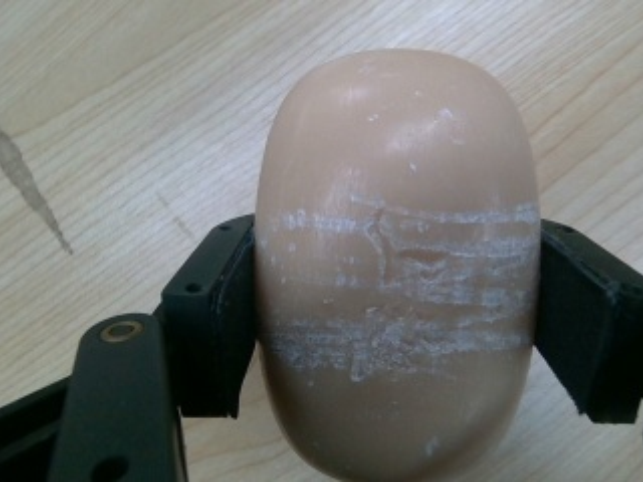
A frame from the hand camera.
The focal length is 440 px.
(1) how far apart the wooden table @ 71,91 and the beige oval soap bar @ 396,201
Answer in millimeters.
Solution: 123 millimeters
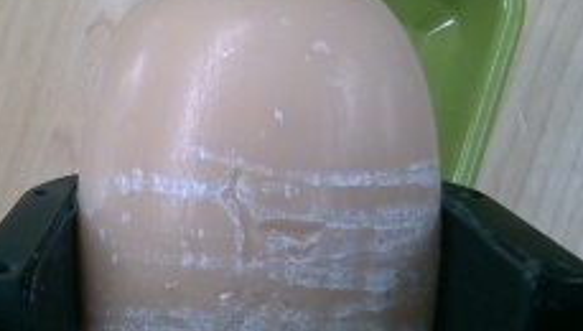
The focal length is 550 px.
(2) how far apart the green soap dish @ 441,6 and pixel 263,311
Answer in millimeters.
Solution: 127 millimeters
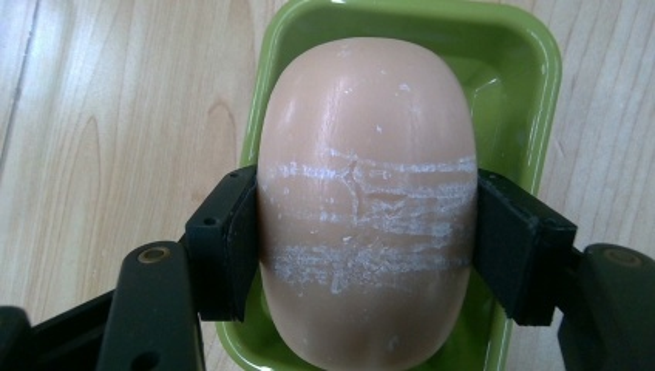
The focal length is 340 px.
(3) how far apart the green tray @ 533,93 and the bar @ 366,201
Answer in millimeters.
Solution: 68 millimeters
